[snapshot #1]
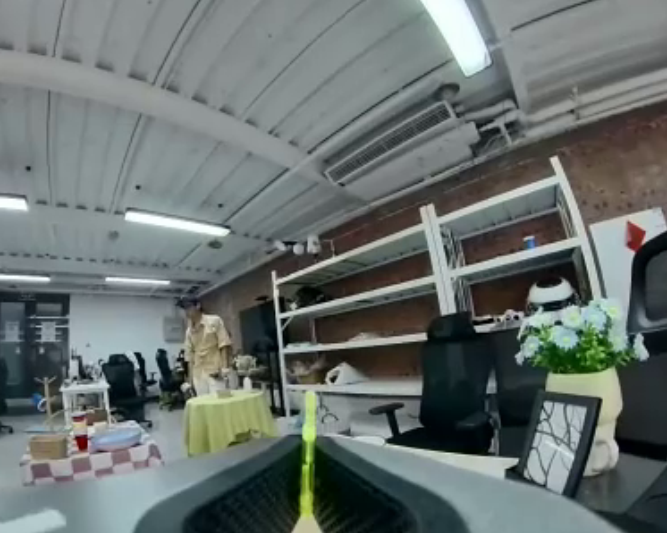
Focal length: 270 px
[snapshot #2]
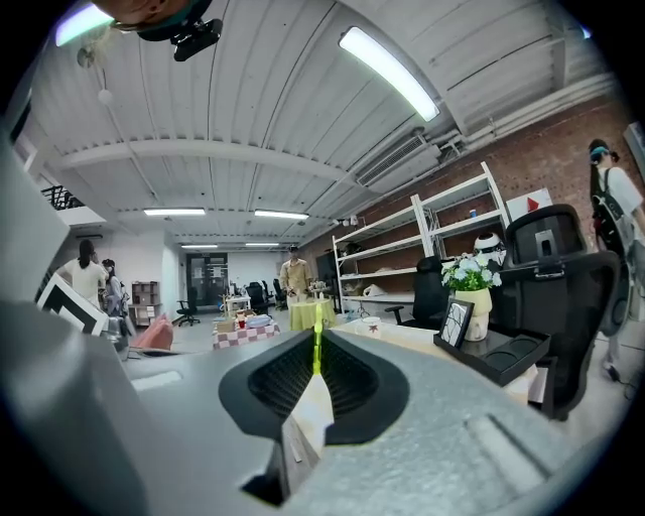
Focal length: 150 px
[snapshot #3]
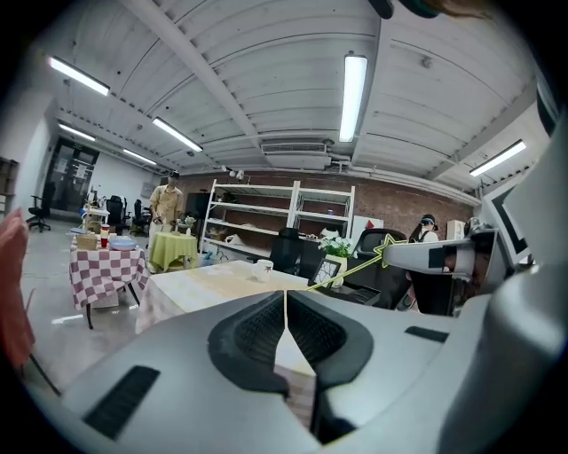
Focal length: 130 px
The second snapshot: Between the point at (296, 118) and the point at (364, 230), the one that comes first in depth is the point at (296, 118).
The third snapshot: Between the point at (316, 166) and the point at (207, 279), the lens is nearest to the point at (207, 279).
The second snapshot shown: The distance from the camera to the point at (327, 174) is 7.7 feet.
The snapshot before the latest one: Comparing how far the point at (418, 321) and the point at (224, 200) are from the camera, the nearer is the point at (418, 321).
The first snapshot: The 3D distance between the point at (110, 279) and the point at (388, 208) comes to 16.1 feet.
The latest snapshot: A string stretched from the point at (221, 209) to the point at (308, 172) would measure 7.8 feet.
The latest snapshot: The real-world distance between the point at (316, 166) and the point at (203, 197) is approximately 9.5 feet.
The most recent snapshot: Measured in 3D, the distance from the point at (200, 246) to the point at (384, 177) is 14.7 feet.
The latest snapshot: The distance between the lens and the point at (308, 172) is 9.4 feet.
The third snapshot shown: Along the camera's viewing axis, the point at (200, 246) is 10.0 feet out.
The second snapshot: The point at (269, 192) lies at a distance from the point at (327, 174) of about 4.3 feet.
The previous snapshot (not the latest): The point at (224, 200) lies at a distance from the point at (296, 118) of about 7.5 feet.
